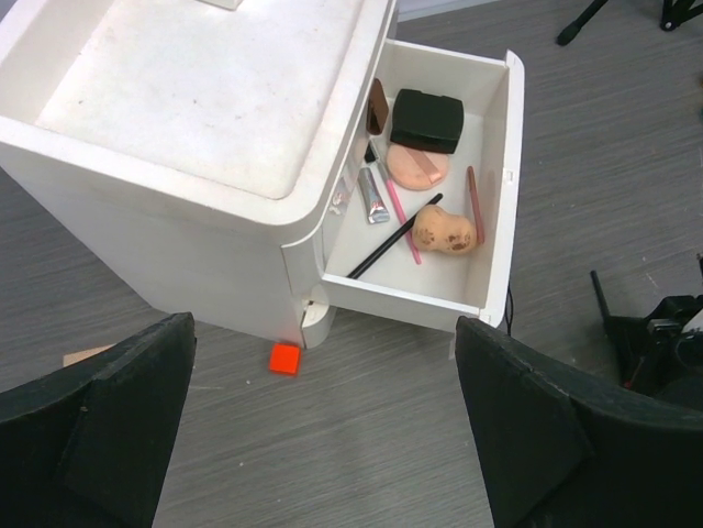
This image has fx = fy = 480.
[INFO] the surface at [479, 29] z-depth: 648 mm.
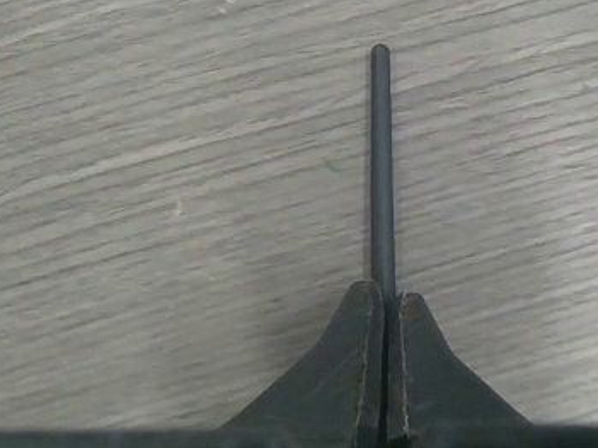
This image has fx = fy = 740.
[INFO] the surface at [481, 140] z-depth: 158 mm.
